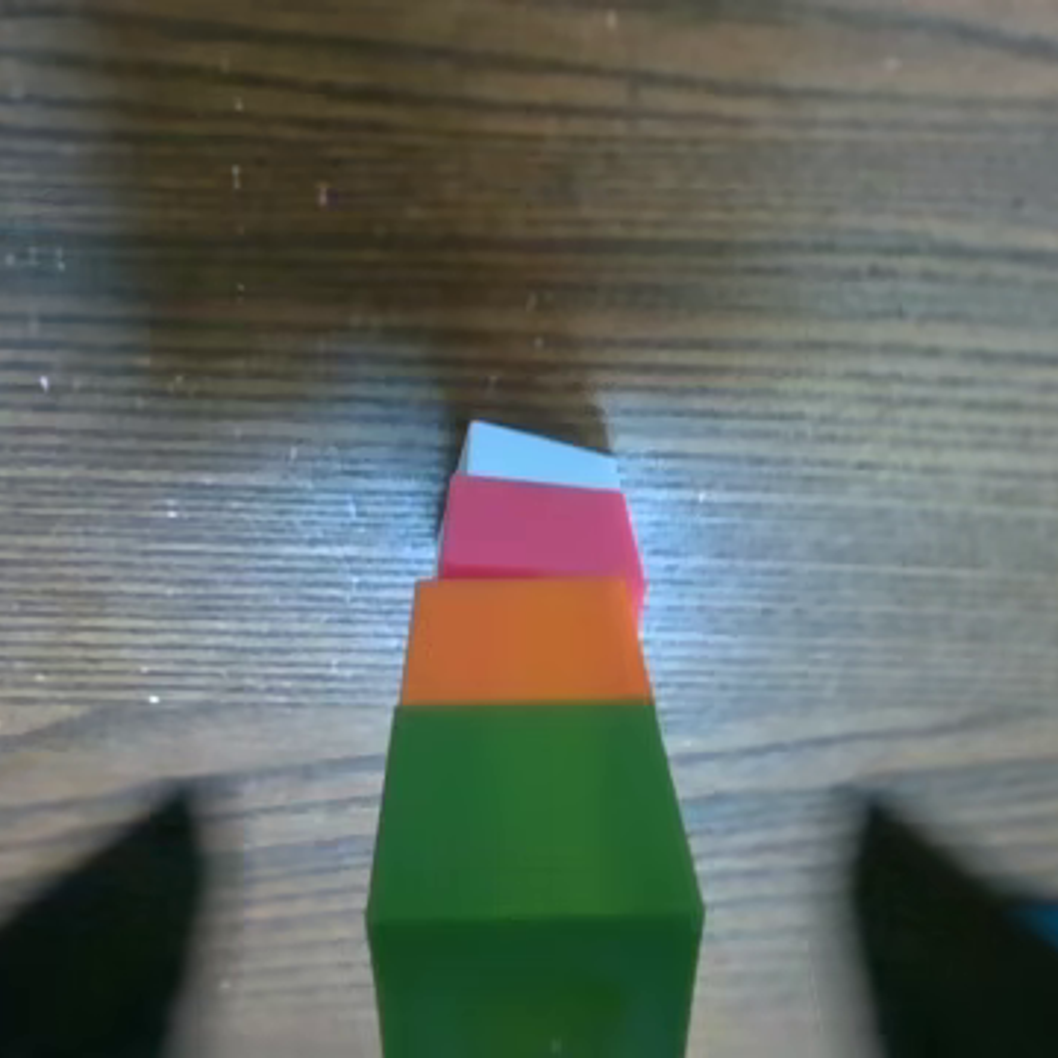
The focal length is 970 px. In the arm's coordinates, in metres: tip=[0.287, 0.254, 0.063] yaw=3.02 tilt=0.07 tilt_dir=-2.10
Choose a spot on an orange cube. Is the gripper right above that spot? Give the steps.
Orange cube: at (524, 639)
Spot straight below the gripper: (524, 834)
Offset right in the image ≈ -0.001 m
Offset up in the image ≈ 0.015 m
Image right, in the arm's axes = (cos(yaw), sin(yaw)) = (cos(3.02), sin(3.02)) = (-0.993, 0.121)
Image up, in the arm's axes = (-sin(yaw), cos(yaw)) = (-0.121, -0.993)
Move = offset right × image right + offset up × image up = -0.001 × (-0.993, 0.121) + 0.015 × (-0.121, -0.993) = (-0.001, -0.015) m
Goal = tip + move = (0.287, 0.254) + (-0.001, -0.015) = (0.286, 0.239) m
Distance to move = √((-0.001)² + (-0.015)²) = 0.015 m
Lined up (within 0.02 m)? 0.015 < 0.02, so yes
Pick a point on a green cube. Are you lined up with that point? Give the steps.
Green cube: at (533, 853)
Spot straight below the gripper: (524, 834)
Offset right in the image ≈ 0.000 m
Offset up in the image ≈ 0.013 m
Image right, in the arm's axes = (cos(yaw), sin(yaw)) = (cos(3.02), sin(3.02)) = (-0.993, 0.121)
Image up, in the arm's axes = (-sin(yaw), cos(yaw)) = (-0.121, -0.993)
Move = offset right × image right + offset up × image up = 0.000 × (-0.993, 0.121) + 0.013 × (-0.121, -0.993) = (-0.002, -0.013) m
Goal = tip + move = (0.287, 0.254) + (-0.002, -0.013) = (0.285, 0.241) m
Distance to move = √((-0.002)² + (-0.013)²) = 0.013 m
Lined up (within 0.02 m)? 0.013 < 0.02, so yes
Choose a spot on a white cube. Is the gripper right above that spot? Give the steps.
White cube: at (539, 456)
Spot straight below the gripper: (524, 834)
Offset right in the image ≈ 0.003 m
Offset up in the image ≈ 0.015 m
Image right, in the arm's axes = (cos(yaw), sin(yaw)) = (cos(3.02), sin(3.02)) = (-0.993, 0.121)
Image up, in the arm's axes = (-sin(yaw), cos(yaw)) = (-0.121, -0.993)
Move = offset right × image right + offset up × image up = 0.003 × (-0.993, 0.121) + 0.015 × (-0.121, -0.993) = (-0.005, -0.015) m
Goal = tip + move = (0.287, 0.254) + (-0.005, -0.015) = (0.282, 0.239) m
Distance to move = √((-0.005)² + (-0.015)²) = 0.016 m
Lined up (within 0.02 m)? 0.016 < 0.02, so yes
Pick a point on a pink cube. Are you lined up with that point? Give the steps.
Pink cube: at (539, 530)
Spot straight below the gripper: (524, 834)
Offset right in the image ≈ 0.002 m
Offset up in the image ≈ 0.016 m
Image right, in the arm's axes = (cos(yaw), sin(yaw)) = (cos(3.02), sin(3.02)) = (-0.993, 0.121)
Image up, in the arm's axes = (-sin(yaw), cos(yaw)) = (-0.121, -0.993)
Move = offset right × image right + offset up × image up = 0.002 × (-0.993, 0.121) + 0.016 × (-0.121, -0.993) = (-0.004, -0.016) m
Goal = tip + move = (0.287, 0.254) + (-0.004, -0.016) = (0.283, 0.238) m
Distance to move = √((-0.004)² + (-0.016)²) = 0.016 m
Lined up (within 0.02 m)? 0.016 < 0.02, so yes
